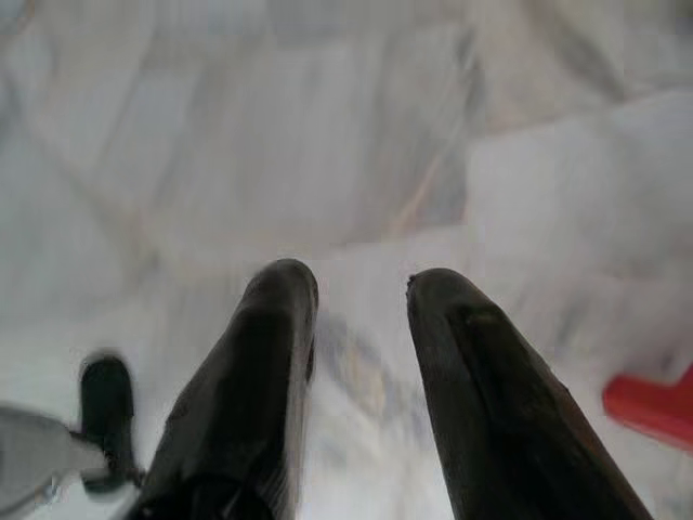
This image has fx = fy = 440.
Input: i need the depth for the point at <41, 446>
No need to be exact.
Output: 37 centimeters.
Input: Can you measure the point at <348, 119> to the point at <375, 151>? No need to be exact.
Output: 6 centimeters.
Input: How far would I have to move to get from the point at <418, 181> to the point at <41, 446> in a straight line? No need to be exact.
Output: 55 centimeters.
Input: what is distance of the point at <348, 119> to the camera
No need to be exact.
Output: 67 centimeters.
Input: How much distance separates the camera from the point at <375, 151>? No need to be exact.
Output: 67 centimeters.
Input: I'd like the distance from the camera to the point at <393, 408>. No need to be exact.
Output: 66 centimeters.
